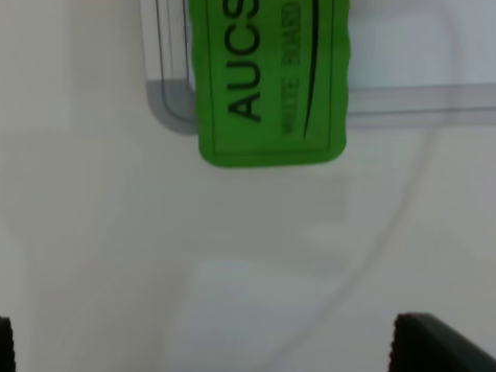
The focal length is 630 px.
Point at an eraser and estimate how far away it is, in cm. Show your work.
Pixel: (270, 41)
Edge pixels: (192, 46), (350, 46)
Span in pixels = 350 - 192 = 158 px
Physical span ≈ 5.6 cm
Distance = focal length × physical span / span in pixels = 630 × 5.6 / 158 = 22.3 cm
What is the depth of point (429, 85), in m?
0.26
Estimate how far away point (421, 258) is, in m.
0.29
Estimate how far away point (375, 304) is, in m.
0.31
